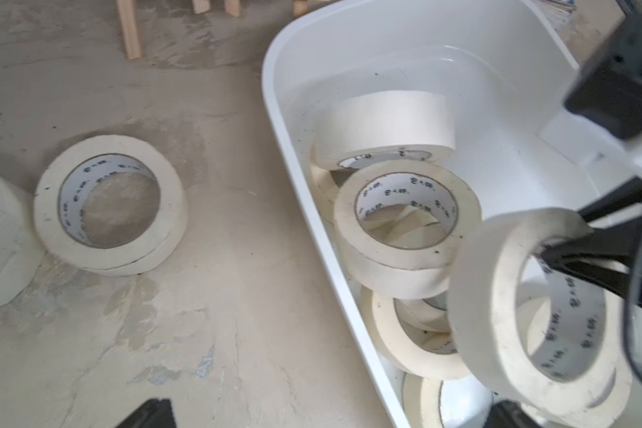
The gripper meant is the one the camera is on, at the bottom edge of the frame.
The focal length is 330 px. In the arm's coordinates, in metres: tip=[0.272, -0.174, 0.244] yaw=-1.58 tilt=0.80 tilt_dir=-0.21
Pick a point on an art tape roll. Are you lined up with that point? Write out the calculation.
Art tape roll: at (398, 123)
Where the gripper would land if it went straight down: (285, 365)
Gap right in the image ~ 0.065 m
Gap up in the image ~ 0.155 m
Image right, in the arm's axes = (cos(yaw), sin(yaw)) = (cos(-1.58), sin(-1.58)) = (-0.009, -1.000)
Image up, in the arm's axes = (-sin(yaw), cos(yaw)) = (1.000, -0.009)
Move = gap right * image right + gap up * image up = 0.065 * (-0.009, -1.000) + 0.155 * (1.000, -0.009) = (0.154, -0.066) m
Goal = tip + move = (0.272, -0.174) + (0.154, -0.066) = (0.426, -0.240) m
Length of the move = sqrt(0.154**2 + (-0.066)**2) = 0.168 m
Lined up (within 0.02 m)? 0.168 >= 0.02, so no
